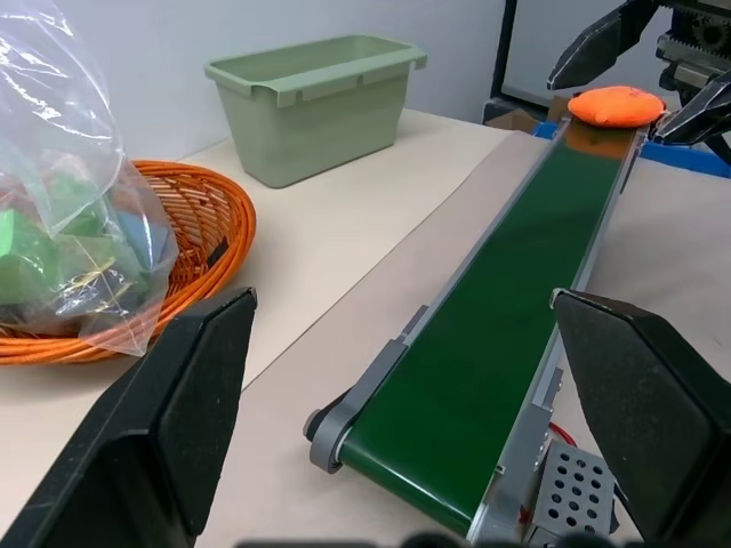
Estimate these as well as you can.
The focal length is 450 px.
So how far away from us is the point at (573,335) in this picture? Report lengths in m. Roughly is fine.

0.09 m.

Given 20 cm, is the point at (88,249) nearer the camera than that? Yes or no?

No.

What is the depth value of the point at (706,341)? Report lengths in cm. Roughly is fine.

38 cm.

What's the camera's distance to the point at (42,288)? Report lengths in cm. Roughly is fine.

31 cm.

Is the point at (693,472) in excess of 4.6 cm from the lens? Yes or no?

Yes.

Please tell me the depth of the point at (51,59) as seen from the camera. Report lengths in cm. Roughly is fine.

31 cm.

